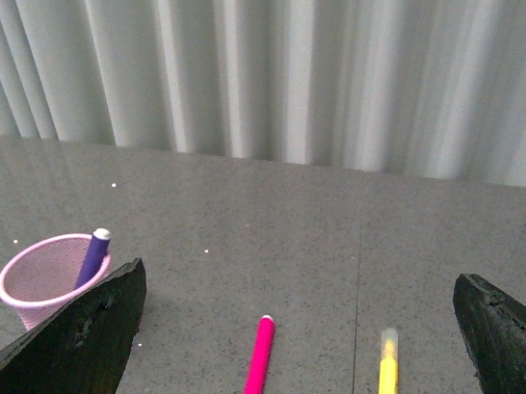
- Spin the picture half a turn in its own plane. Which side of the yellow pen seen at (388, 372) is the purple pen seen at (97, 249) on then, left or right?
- Right
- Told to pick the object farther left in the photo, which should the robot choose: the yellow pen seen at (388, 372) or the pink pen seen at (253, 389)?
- The pink pen
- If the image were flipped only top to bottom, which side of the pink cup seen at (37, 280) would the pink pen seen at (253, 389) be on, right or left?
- Right
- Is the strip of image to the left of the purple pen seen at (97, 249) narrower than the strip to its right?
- Yes
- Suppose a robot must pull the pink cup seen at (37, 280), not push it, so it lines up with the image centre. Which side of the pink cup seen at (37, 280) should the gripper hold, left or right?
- Right
